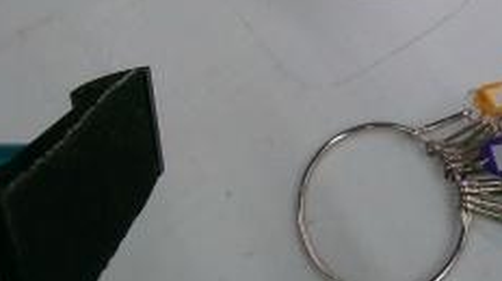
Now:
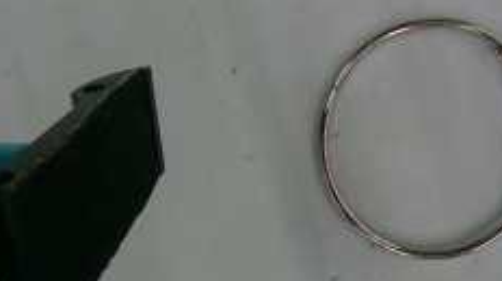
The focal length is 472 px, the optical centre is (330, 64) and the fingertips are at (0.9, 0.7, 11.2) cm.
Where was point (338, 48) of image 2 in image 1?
[300, 160]
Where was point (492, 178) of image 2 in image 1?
[434, 225]
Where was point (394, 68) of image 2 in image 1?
[341, 165]
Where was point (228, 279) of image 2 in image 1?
out of view
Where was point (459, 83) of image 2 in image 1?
[389, 163]
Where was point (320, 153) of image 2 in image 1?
[302, 238]
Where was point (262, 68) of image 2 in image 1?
[248, 187]
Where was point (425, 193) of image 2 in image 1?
[387, 248]
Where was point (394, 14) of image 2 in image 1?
[332, 130]
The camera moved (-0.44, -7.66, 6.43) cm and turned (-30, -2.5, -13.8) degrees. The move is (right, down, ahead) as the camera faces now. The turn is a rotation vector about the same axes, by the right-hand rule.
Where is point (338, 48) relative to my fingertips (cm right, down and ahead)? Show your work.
In image 1: (300, 160)
Lens distortion: small
With the camera's turn undone = (300, 160) rotated by (30, 2.5, 13.8) degrees = (328, -99)
Disparity in y = -99 − 48 = -147 px
Pixels from centre = -99 − 64 = -163 px
Depth = (focal length × move down − pixels from centre × move ahead) / disparity = (472 × (-7.66) − (-163) × 6.43) / (-147) = (-3615.52 − (-1048.09)) / (-147) = -2567.43 / (-147) = 17.5 cm
Right of the camera = (x − centre x) × depth / focal length = (338 − 330) × 17.5 / 472 = 0.3 cm
Down from the camera = (y − centre y) × depth / focal length = (48 − 64) × 17.5 / 472 = -0.6 cm
From the fingertips = (right, down, depth) − fingertips = (0.3, -0.6, 17.5) − (0.9, 0.7, 11.2) = (-0.6, -1.3, 6.3) cm
Between the fingers? no
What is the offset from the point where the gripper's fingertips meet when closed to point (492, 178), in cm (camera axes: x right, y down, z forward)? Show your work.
In image 1: (434, 225)
Lens distortion: small
With the camera's turn undone = (434, 225) rotated by (30, 2.5, 13.8) degrees = (440, -5)
Disparity in y = -5 − 178 = -183 px
Pixels from centre = -5 − 64 = -69 px
Depth = (focal length × move down − pixels from centre × move ahead) / disparity = (472 × (-7.66) − (-69) × 6.43) / (-183) = (-3615.52 − (-443.67)) / (-183) = -3171.85 / (-183) = 17.3 cm
Right of the camera = (x − centre x) × depth / focal length = (492 − 330) × 17.3 / 472 = 5.9 cm
Down from the camera = (y − centre y) × depth / focal length = (178 − 64) × 17.3 / 472 = 4.2 cm
From the fingertips = (right, down, depth) − fingertips = (5.9, 4.2, 17.3) − (0.9, 0.7, 11.2) = (5.0, 3.5, 6.1) cm
Between the fingers? no
